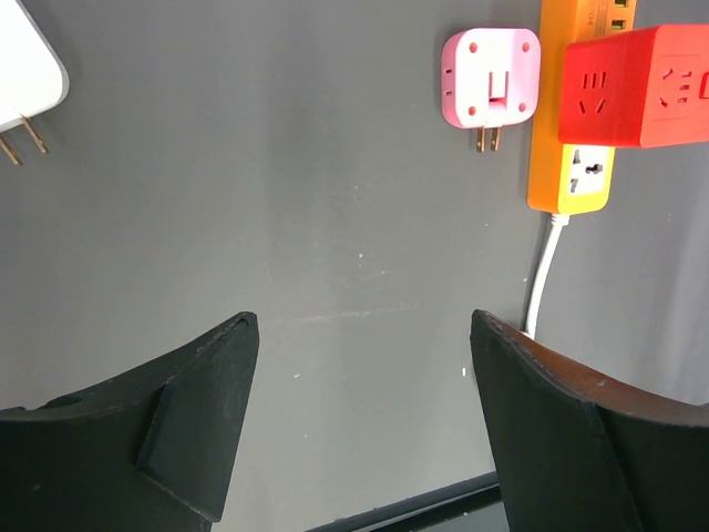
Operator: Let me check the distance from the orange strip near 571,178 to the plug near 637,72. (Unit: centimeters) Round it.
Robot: Close to 9 centimeters.
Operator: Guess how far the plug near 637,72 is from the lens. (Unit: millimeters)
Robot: Looks like 221 millimeters.
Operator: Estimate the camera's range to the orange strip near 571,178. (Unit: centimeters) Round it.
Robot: I'd estimate 30 centimeters.
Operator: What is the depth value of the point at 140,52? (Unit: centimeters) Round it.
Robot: Somewhere near 21 centimeters.
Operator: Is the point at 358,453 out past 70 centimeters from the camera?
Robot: No.
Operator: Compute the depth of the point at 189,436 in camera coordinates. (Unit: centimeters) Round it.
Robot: Around 9 centimeters.
